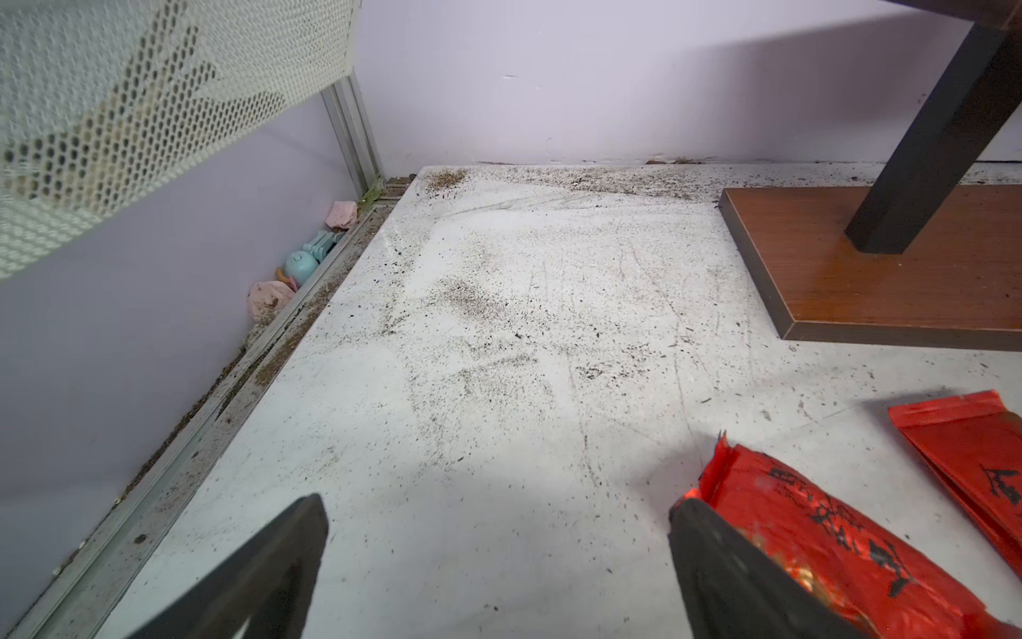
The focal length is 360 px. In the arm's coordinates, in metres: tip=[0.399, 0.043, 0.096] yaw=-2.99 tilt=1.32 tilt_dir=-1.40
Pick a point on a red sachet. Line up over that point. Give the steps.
Red sachet: pixel (874, 580)
Where the gripper would land: (520, 599)
Offset right in the picture ≈ 0.125 m
Offset up in the picture ≈ -0.002 m
Picture right, in the arm's axes = (cos(yaw), sin(yaw)) = (cos(-2.99), sin(-2.99)) = (-0.989, -0.151)
Picture up, in the arm's axes = (-sin(yaw), cos(yaw)) = (0.151, -0.989)
Move = offset right · picture right + offset up · picture up = 0.125 · (-0.989, -0.151) + (-0.002) · (0.151, -0.989) = (-0.124, -0.017) m
New position = tip + move = (0.399, 0.043) + (-0.124, -0.017) = (0.275, 0.026) m
Distance to move = √((-0.124)² + (-0.017)²) = 0.125 m
Lined up before moving (within 0.02 m)? 0.125 ≥ 0.02, so no
